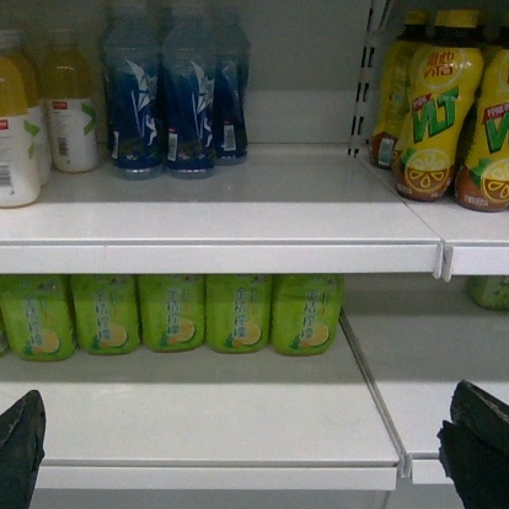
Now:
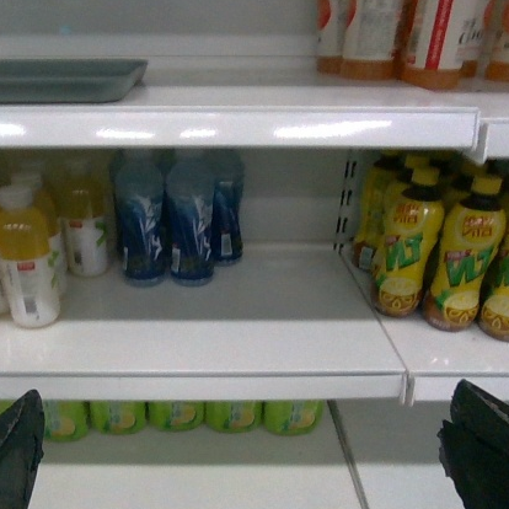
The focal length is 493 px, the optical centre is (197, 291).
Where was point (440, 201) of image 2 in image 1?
[479, 49]
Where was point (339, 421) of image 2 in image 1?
[355, 342]
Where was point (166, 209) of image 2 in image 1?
[162, 85]
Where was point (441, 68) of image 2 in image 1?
out of view
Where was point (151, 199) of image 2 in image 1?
[145, 69]
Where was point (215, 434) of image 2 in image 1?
[217, 355]
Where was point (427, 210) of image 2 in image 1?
[464, 59]
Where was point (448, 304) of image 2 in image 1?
[486, 174]
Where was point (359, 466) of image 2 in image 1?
[379, 384]
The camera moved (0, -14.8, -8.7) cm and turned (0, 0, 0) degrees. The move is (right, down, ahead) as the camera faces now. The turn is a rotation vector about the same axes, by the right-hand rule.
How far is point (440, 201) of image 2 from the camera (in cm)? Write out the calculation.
In image 1: (479, 49)
Lens distortion: small
With the camera's turn undone = (479, 49) rotated by (0, 0, 0) degrees = (479, 49)
Parallax in y = 49 − 201 = -152 px
Pixels from centre = 49 − 291 = -242 px
Depth = (focal length × move down − pixels from centre × move ahead) / parallax = (493 × (-14.8) − (-242) × (-8.7)) / (-152) = (-7296.4 − 2105.4) / (-152) = -9401.8 / (-152) = 61.9 cm
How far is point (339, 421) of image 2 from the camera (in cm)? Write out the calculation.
In image 1: (355, 342)
Lens distortion: small
With the camera's turn undone = (355, 342) rotated by (0, 0, 0) degrees = (355, 342)
Parallax in y = 342 − 421 = -79 px
Pixels from centre = 342 − 291 = 51 px
Depth = (focal length × move down − pixels from centre × move ahead) / parallax = (493 × (-14.8) − 51 × (-8.7)) / (-79) = (-7296.4 − (-443.7)) / (-79) = -6852.7 / (-79) = 86.7 cm
